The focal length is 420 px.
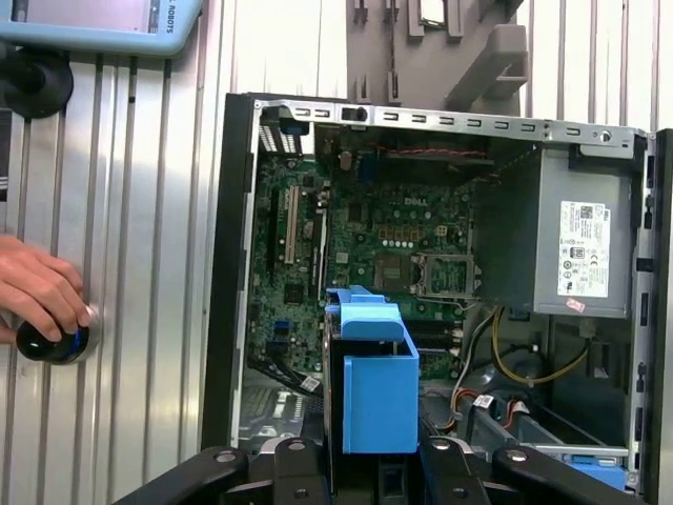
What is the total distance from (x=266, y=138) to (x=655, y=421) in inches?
16.46

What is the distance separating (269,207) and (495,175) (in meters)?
0.24

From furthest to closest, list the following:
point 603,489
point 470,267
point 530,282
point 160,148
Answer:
1. point 160,148
2. point 470,267
3. point 530,282
4. point 603,489

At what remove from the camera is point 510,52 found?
35.8cm

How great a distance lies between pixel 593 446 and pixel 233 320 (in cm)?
31.1

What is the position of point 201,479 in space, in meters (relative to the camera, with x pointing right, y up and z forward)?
(-0.031, -0.052, 0.097)

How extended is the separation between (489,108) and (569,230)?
0.731 feet

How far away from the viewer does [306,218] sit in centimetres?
47.3

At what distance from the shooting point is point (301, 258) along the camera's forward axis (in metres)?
0.47

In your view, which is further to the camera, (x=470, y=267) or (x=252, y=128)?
(x=470, y=267)

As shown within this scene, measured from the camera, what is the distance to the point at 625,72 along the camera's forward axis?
0.51m

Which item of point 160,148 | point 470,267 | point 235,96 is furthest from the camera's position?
point 160,148

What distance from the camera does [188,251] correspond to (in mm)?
491

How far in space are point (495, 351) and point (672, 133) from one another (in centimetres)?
25.4

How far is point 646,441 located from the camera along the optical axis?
1.077 ft

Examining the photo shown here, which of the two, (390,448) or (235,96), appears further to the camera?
(235,96)

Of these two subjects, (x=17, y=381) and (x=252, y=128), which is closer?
(x=252, y=128)

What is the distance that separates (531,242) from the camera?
0.35m

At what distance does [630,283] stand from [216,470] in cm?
36.4

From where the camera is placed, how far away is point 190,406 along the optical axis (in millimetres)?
486

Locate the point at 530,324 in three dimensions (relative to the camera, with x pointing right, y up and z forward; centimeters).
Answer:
(23.2, -8.0, 49.1)

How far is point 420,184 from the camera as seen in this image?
464mm

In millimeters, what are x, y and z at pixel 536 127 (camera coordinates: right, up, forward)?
(161, 103, 329)
